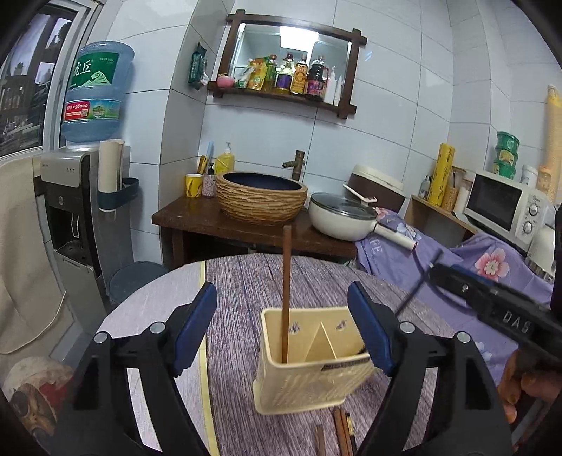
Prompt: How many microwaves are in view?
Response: One

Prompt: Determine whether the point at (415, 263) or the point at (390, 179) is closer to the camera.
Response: point at (415, 263)

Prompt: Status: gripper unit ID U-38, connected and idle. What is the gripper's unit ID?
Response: The gripper's unit ID is U-38.

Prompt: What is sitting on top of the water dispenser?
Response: A large blue water bottle

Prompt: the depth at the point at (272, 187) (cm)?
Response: 103.9

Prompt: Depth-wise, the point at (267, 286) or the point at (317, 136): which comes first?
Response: point at (267, 286)

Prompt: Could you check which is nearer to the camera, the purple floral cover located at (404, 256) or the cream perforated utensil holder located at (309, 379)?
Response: cream perforated utensil holder

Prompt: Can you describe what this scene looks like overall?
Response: It is a kitchen-like space with white tiled walls, a water dispenser on the left and a microwave on the right. A cream holder stands on a striped cloth in the foreground, with a dark wooden counter holding a basket-like bowl and a lidded pan behind it. Dark gripper parts reach in from the bottom and right edges.

